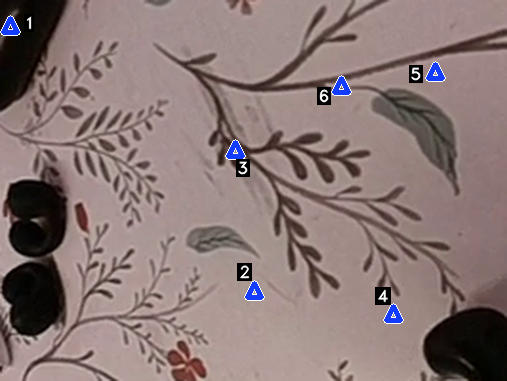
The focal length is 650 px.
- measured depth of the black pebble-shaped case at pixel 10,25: 0.210m
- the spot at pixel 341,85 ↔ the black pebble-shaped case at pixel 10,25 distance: 0.128m
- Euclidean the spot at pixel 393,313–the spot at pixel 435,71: 0.052m
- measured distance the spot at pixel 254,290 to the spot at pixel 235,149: 0.036m
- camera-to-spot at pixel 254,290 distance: 0.162m
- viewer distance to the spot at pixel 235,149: 0.166m
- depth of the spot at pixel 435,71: 0.129m
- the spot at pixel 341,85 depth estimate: 0.144m
